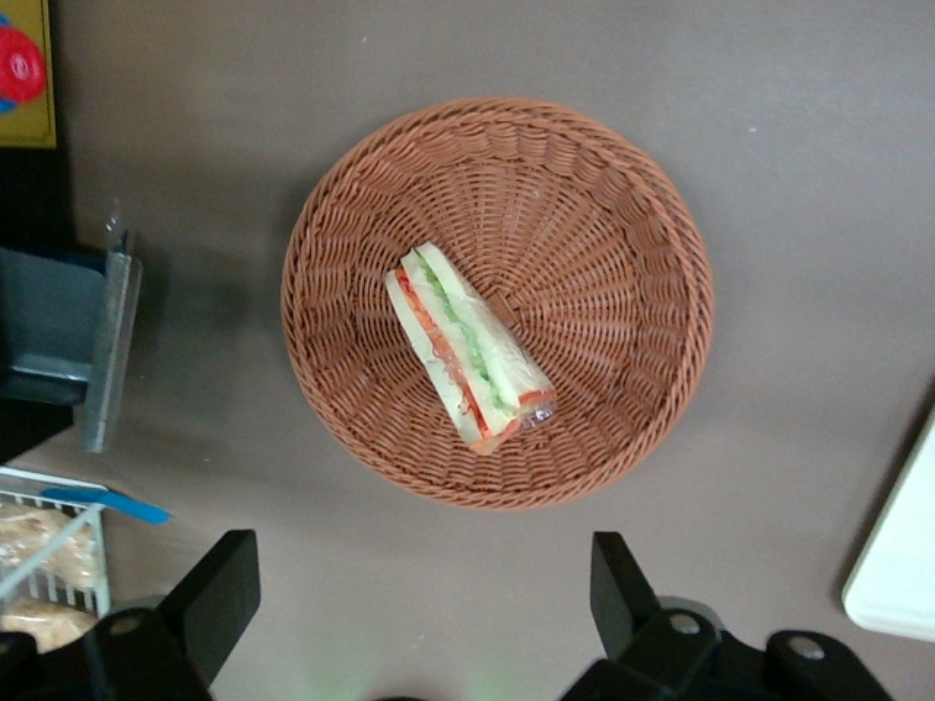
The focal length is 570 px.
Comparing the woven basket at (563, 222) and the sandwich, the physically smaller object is the sandwich.
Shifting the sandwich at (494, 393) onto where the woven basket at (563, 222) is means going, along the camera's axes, 0.050 m right, 0.116 m up and 0.058 m forward.
